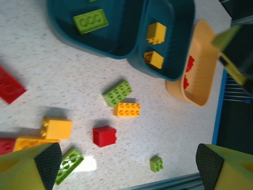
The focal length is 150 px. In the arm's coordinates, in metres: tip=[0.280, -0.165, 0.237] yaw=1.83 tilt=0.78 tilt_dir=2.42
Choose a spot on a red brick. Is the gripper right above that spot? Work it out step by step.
Red brick: pixel (104, 136)
Going straight down, the gripper lands at: (47, 107)
Offset right in the picture ≈ 0.095 m
Offset up in the picture ≈ -0.063 m
Picture right, in the arm's axes = (cos(yaw), sin(yaw)) = (cos(1.83), sin(1.83)) = (-0.256, 0.967)
Picture up, in the arm's axes = (-sin(yaw), cos(yaw)) = (-0.967, -0.256)
Move = offset right × picture right + offset up × picture up = 0.095 × (-0.256, 0.967) + (-0.063) × (-0.967, -0.256) = (0.037, 0.108) m
Goal = tip + move = (0.280, -0.165) + (0.037, 0.108) = (0.317, -0.057) m
Length of the move = √(0.037² + 0.108²) = 0.114 m
Lined up (within 0.02 m)? 0.114 ≥ 0.02, so no
